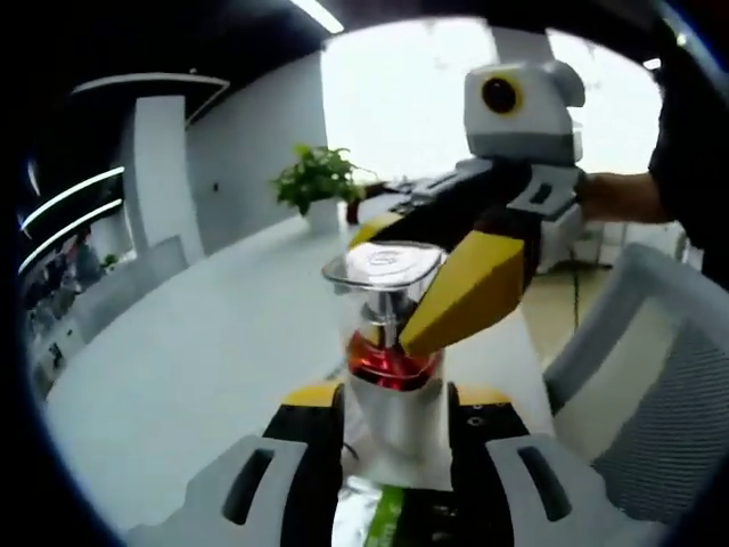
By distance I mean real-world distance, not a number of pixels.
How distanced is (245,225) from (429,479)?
118.99 inches

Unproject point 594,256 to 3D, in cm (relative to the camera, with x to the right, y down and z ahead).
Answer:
(202.5, -23.2, 172.5)

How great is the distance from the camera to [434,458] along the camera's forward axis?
15.1 centimetres

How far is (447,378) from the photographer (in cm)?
22.9

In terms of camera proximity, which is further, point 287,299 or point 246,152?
point 246,152

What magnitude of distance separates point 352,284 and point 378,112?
2.272 metres

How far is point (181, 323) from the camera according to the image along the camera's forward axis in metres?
0.379

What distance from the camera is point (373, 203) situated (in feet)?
2.010

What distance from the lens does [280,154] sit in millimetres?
2083

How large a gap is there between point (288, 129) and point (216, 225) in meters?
1.536

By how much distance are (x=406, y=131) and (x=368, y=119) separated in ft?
1.204

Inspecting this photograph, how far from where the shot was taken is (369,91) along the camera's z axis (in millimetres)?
1695

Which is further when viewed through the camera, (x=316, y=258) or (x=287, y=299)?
(x=316, y=258)

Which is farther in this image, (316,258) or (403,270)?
(316,258)

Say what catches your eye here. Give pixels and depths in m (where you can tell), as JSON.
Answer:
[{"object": "grey mesh chair", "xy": [672, 376]}, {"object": "long white table", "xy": [194, 376], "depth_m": 0.242}, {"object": "green potted plant", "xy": [319, 182], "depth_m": 0.782}]

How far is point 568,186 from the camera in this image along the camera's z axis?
85 millimetres

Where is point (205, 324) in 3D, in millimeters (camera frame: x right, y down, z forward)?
(-356, 85, 370)

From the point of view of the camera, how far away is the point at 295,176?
81.8 cm
